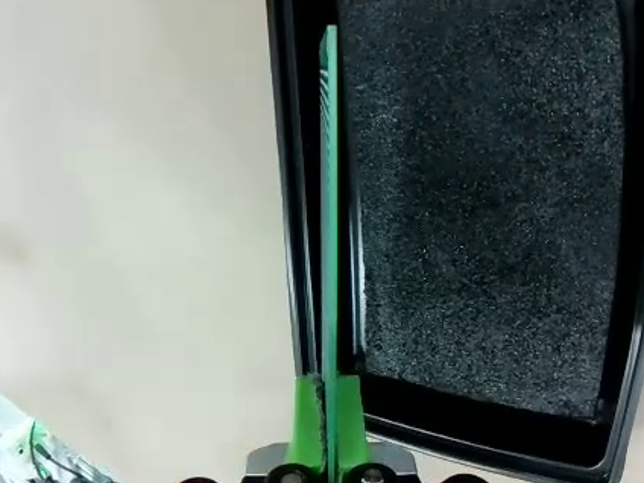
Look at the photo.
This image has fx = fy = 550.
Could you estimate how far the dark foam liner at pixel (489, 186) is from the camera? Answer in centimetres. 18.2 centimetres
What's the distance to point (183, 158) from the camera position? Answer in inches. 10.8 inches
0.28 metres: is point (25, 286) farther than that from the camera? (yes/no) yes
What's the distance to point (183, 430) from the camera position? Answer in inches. 13.7 inches
